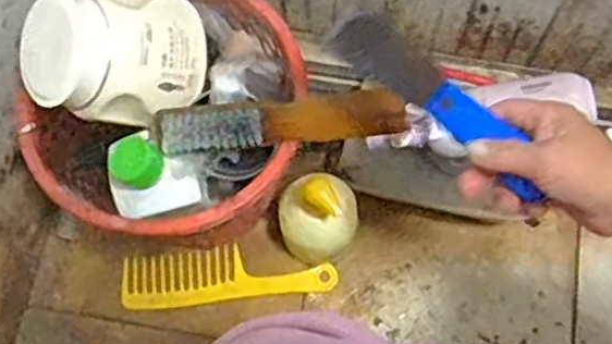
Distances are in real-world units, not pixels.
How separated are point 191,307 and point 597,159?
53.8 cm

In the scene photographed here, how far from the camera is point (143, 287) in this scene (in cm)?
85.6

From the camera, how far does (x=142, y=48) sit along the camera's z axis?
62.0cm

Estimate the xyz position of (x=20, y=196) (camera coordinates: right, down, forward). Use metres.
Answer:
(-0.294, 0.025, 0.778)

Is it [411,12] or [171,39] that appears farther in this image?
[411,12]

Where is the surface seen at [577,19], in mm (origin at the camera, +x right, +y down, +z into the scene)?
(279, -157, 746)

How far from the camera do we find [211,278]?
33.66 inches

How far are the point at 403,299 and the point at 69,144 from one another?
1.307ft

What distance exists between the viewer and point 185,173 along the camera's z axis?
2.169 feet

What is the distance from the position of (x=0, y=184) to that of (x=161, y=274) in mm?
207

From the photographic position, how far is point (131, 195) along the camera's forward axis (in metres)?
0.663

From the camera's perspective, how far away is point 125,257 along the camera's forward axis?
0.864 metres

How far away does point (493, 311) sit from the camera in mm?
837

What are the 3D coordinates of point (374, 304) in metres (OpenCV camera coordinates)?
(0.077, 0.149, 0.844)

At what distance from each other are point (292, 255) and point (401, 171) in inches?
6.19

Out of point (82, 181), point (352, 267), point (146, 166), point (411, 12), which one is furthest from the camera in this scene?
point (352, 267)

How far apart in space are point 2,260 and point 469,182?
51.1 cm

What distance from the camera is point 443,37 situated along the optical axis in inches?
32.52

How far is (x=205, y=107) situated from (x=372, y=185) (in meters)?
0.273

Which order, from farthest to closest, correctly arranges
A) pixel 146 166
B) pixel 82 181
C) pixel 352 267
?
pixel 352 267, pixel 82 181, pixel 146 166

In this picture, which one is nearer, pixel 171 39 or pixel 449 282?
pixel 171 39

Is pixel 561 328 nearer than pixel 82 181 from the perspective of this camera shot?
No

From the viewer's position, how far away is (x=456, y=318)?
2.747ft
